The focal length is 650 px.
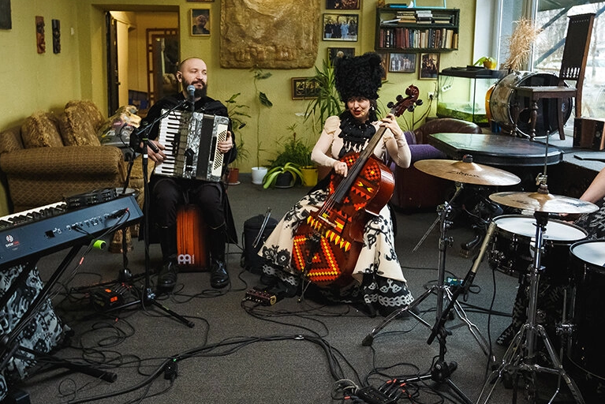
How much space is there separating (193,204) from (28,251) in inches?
76.1

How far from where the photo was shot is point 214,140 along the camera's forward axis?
3.84m

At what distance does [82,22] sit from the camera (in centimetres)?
712

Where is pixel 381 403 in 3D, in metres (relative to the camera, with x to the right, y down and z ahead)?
(0.29, 0.75, 2.43)

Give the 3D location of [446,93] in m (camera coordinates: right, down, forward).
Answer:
(1.61, -1.22, 7.40)

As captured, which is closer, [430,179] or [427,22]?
[430,179]

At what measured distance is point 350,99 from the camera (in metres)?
3.53

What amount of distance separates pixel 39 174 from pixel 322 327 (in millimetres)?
2468

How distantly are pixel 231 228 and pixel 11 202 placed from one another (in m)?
1.83

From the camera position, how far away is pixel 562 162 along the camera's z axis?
4.27 meters

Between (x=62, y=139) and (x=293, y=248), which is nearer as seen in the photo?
(x=293, y=248)

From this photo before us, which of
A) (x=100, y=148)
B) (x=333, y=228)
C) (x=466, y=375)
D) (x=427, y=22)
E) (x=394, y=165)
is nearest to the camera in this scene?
(x=466, y=375)

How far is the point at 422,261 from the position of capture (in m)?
4.46

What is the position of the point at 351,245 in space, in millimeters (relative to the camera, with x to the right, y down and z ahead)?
(251, 222, 3372)

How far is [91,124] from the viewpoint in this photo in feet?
18.4

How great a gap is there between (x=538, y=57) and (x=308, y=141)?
2.61 meters

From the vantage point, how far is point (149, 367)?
2.82 meters

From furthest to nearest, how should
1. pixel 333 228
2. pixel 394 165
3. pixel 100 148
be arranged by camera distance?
1. pixel 394 165
2. pixel 100 148
3. pixel 333 228

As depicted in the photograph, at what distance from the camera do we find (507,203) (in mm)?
2414

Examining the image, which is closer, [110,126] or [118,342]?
[118,342]

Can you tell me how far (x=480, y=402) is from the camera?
2383mm

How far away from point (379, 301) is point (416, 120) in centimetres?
437

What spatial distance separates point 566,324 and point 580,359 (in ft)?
0.42
